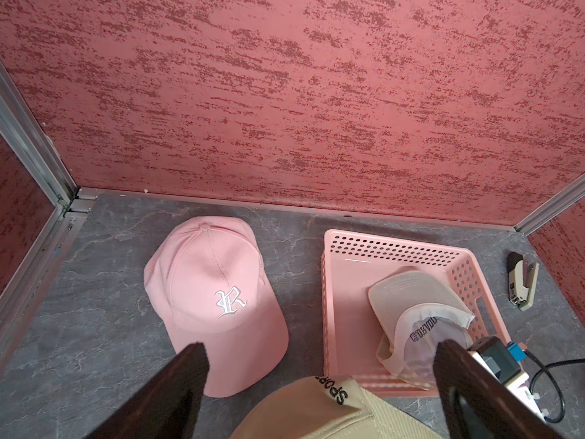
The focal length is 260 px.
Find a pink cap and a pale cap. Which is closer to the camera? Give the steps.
Pink cap: pixel (214, 290), depth: about 36.3 cm
Pale cap: pixel (418, 310), depth: about 50.6 cm
Compare the depths: 36.3 < 50.6
Answer: pink cap
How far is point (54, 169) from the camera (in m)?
0.461
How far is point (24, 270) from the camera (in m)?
0.423
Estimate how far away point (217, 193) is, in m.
0.583
